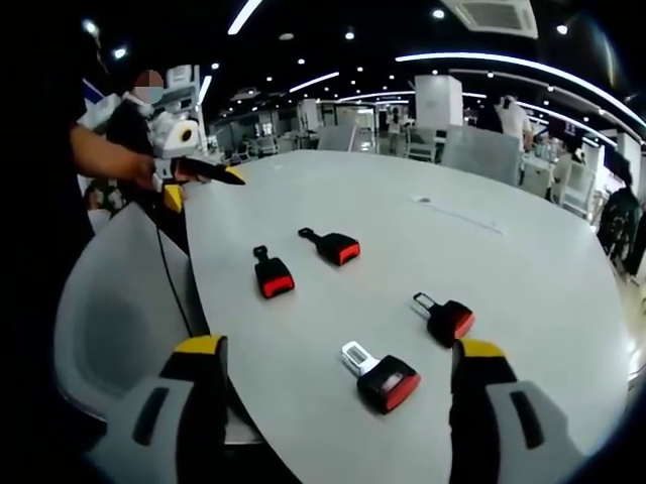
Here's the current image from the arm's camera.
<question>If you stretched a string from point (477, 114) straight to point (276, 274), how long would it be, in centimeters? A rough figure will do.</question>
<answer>I get 653 cm.</answer>
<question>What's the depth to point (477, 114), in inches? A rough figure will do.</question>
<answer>It's about 153 in away.</answer>
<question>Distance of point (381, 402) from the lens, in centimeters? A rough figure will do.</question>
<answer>15 cm.</answer>
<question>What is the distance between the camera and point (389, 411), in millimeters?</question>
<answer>About 149 mm.</answer>
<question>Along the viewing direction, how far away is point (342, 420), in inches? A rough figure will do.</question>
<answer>Around 6 in.</answer>
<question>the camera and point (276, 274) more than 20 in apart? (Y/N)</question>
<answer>N</answer>
